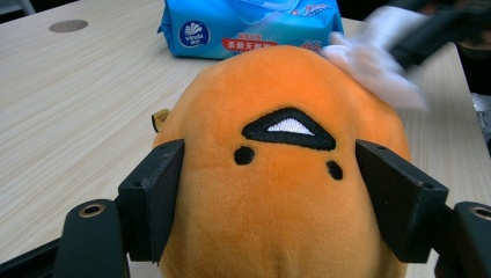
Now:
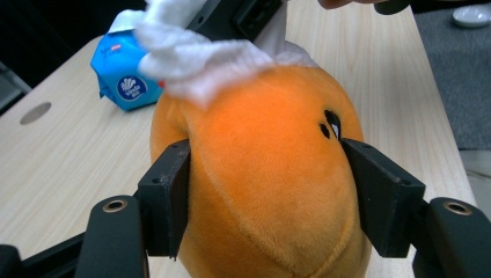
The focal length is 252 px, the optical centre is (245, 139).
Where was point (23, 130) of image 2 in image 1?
[54, 36]
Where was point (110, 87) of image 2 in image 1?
[173, 26]
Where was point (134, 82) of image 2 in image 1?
[200, 30]
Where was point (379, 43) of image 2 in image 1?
[430, 78]
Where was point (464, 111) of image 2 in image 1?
hidden
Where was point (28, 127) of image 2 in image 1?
[58, 37]
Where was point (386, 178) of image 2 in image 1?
on the gripper
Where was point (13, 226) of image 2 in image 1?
[36, 122]
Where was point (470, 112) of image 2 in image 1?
hidden
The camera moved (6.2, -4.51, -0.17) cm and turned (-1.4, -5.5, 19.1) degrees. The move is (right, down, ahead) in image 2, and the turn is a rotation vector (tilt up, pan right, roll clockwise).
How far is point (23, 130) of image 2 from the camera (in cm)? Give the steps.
In image 1: (54, 36)
Lens distortion: small
With the camera's turn undone = (54, 36) rotated by (1.4, 5.5, -19.1) degrees = (66, 97)
Parallax in x = 66 - 23 = 43 px
Pixels from centre = 66 - 245 = -179 px
Depth = (focal length * move right - pixels from centre * move ahead) / parallax = (252 * 6.2 - (-179) * (-0.17)) / 43 = (1562.4 - 30.43) / 43 = 1531.97 / 43 = 35.6 cm
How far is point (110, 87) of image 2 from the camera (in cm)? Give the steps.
In image 1: (173, 26)
Lens distortion: small
With the camera's turn undone = (173, 26) rotated by (1.4, 5.5, -19.1) degrees = (165, 47)
Parallax in x = 165 - 110 = 55 px
Pixels from centre = 165 - 245 = -80 px
Depth = (focal length * move right - pixels from centre * move ahead) / parallax = (252 * 6.2 - (-80) * (-0.17)) / 55 = (1562.4 - 13.6) / 55 = 1548.8 / 55 = 28.2 cm
